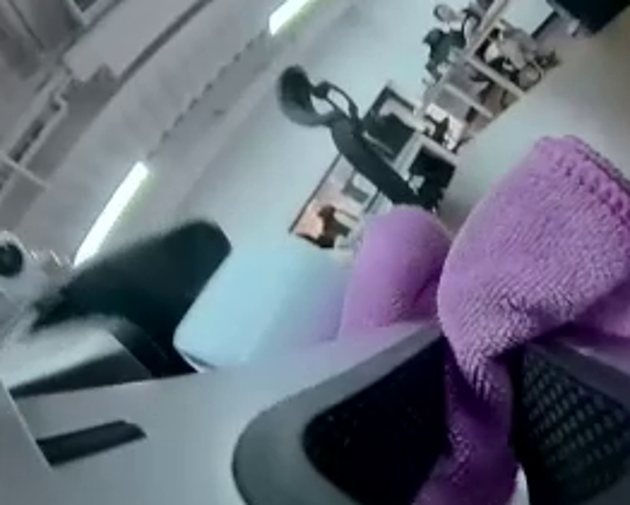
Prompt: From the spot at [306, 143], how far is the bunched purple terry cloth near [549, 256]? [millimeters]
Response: 4216

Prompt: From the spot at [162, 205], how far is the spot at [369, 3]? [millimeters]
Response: 3336

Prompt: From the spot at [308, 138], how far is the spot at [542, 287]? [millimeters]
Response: 4224

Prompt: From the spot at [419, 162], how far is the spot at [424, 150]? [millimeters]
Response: 125

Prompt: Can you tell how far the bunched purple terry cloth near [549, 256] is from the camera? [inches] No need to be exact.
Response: 3

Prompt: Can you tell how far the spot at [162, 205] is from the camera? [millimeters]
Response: 3771

